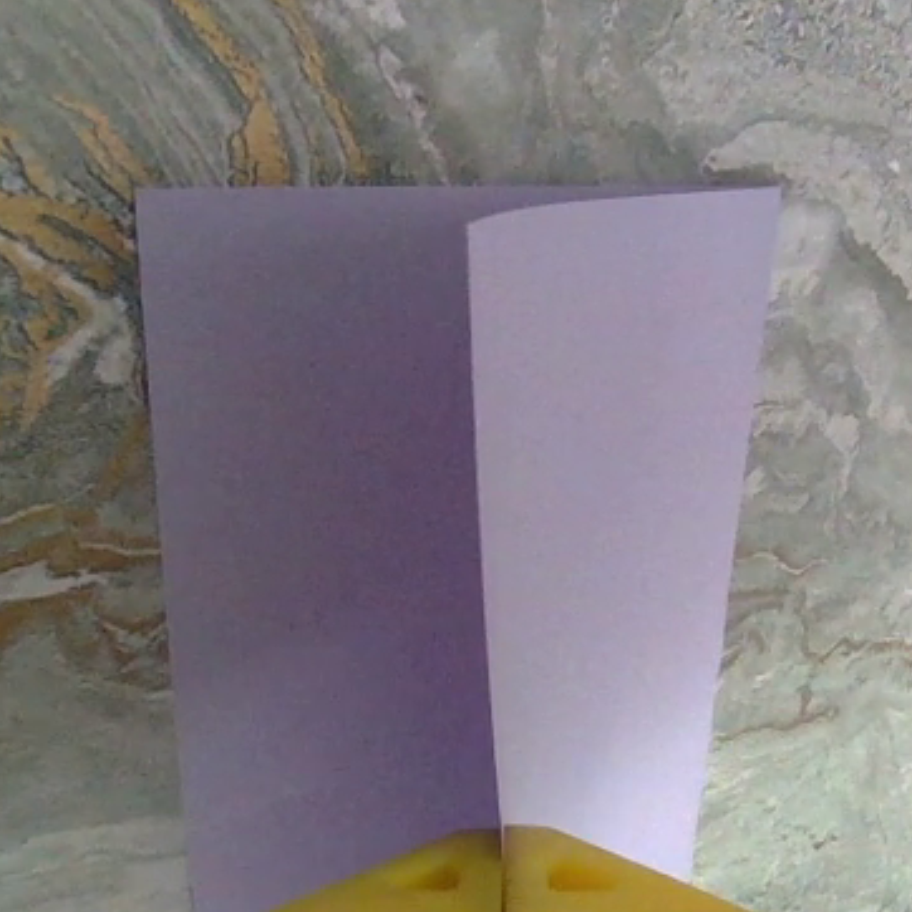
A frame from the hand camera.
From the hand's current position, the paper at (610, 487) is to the right.
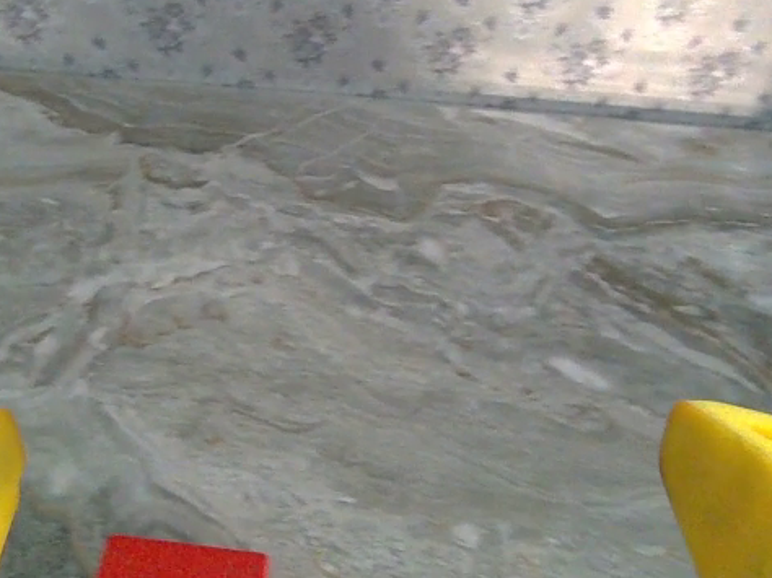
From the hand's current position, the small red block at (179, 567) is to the left.
